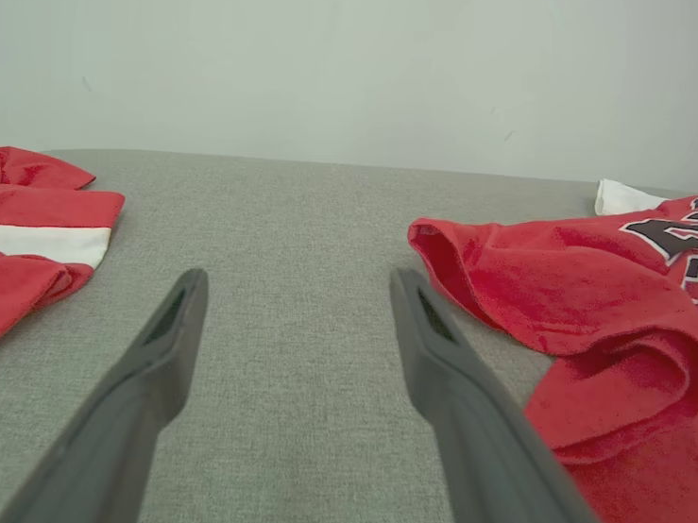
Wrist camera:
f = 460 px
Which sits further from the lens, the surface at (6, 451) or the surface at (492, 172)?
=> the surface at (492, 172)
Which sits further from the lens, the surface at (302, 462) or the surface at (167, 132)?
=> the surface at (167, 132)
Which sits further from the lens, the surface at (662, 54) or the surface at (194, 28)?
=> the surface at (662, 54)
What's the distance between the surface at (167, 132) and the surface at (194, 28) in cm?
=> approx. 13.3 centimeters
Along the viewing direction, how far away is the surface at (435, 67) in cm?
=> approx. 57.5 centimeters
